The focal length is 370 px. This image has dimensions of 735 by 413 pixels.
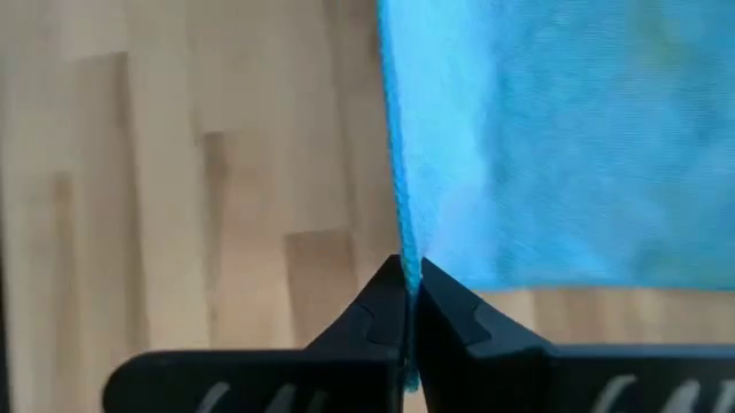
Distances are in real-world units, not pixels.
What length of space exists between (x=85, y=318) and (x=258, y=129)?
0.505 ft

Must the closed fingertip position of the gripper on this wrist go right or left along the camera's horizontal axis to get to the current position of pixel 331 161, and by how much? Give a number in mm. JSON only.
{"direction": "left", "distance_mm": 33}

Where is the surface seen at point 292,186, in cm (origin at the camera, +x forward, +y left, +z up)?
(20.9, 4.4, 1.2)

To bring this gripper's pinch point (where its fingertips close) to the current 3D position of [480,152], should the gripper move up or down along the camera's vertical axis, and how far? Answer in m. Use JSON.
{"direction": "up", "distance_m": 0.047}

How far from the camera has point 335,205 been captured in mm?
207

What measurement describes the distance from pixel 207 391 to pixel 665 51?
23.9 centimetres

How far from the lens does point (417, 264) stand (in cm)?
9.5

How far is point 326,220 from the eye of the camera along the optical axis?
0.678ft

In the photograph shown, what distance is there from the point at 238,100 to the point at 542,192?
0.573ft

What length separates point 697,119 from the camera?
7.12 inches

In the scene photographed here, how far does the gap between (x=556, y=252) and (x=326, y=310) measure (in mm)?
125

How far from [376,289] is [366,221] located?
0.410 ft

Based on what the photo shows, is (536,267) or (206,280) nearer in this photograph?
(536,267)

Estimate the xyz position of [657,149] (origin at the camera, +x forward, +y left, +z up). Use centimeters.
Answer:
(18.4, -14.3, 2.9)

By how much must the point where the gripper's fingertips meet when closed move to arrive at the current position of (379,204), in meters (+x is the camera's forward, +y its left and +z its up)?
(0.095, 0.006, 0.020)

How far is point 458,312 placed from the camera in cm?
7.0

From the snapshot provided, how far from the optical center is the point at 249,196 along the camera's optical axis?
0.693 ft

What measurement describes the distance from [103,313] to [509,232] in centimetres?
23.7

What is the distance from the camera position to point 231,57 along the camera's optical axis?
215mm

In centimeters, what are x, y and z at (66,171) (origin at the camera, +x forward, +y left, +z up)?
(22.3, 18.5, 2.2)

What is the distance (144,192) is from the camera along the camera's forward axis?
218mm

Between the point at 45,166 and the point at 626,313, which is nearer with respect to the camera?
the point at 626,313

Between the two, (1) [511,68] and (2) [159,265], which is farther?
(2) [159,265]

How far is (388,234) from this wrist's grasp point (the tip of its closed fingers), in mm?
94

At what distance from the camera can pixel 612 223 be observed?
0.615ft
